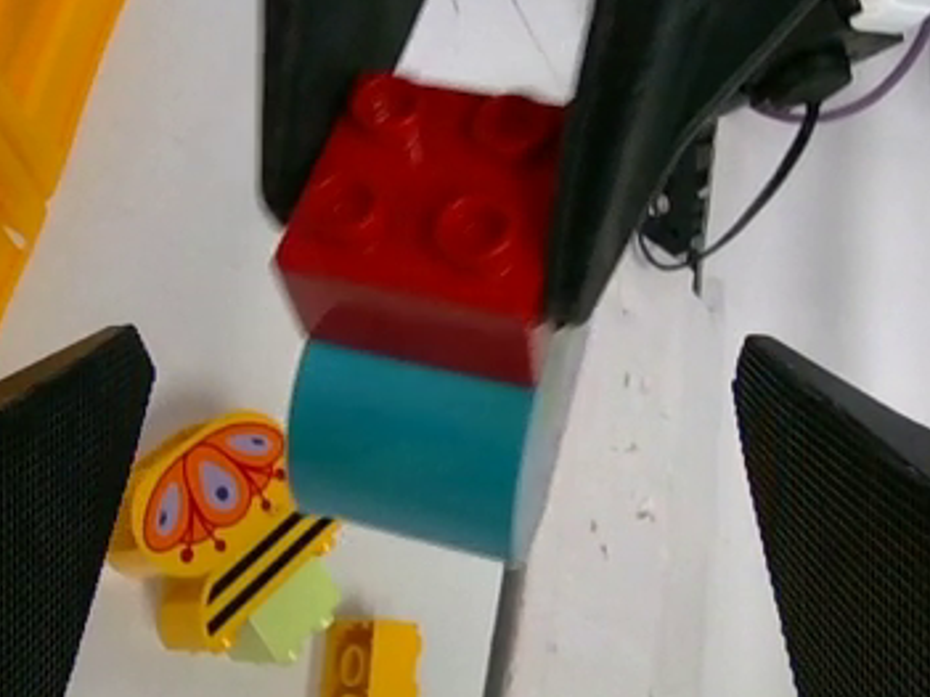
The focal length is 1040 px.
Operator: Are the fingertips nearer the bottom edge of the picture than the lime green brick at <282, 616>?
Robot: no
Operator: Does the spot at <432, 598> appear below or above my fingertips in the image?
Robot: below
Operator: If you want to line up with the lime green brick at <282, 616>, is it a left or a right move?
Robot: left
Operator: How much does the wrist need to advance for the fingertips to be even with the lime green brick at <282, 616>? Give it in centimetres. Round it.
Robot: 4
